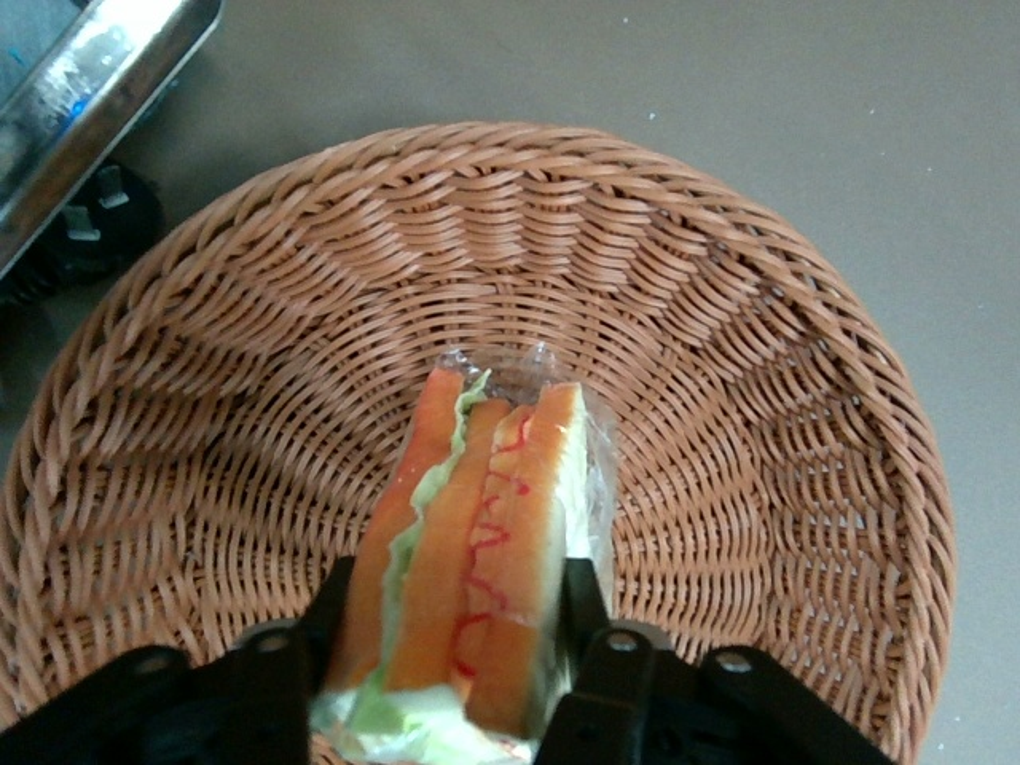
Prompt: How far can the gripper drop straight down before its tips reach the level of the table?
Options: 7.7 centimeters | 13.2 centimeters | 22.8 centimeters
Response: 7.7 centimeters

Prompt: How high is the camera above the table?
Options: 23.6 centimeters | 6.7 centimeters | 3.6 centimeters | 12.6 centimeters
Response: 23.6 centimeters

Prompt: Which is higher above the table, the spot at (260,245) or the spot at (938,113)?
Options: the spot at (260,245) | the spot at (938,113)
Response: the spot at (260,245)

